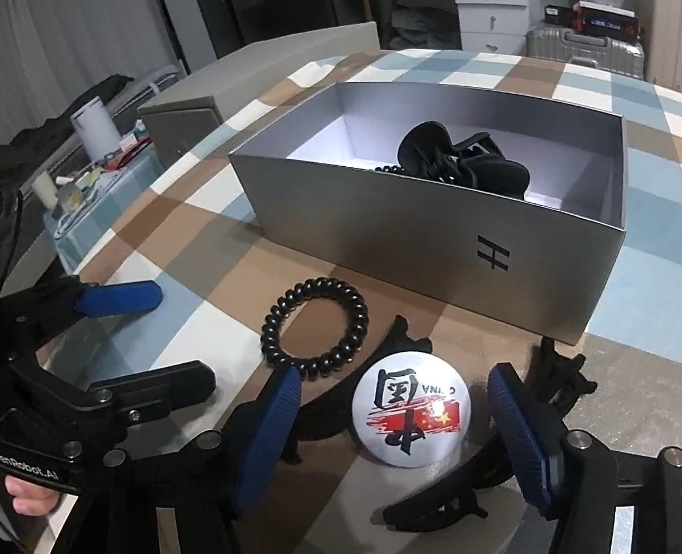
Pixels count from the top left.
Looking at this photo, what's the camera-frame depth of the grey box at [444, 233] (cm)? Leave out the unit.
11.9
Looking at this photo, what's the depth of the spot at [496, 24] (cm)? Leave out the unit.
114.9
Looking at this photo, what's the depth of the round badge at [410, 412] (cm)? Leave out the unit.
11.3
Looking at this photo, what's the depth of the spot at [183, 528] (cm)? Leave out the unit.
4.9
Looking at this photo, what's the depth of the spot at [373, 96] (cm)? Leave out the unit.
20.2
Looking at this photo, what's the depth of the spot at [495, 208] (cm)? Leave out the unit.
9.7
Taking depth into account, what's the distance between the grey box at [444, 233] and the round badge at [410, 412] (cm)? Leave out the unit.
6.3
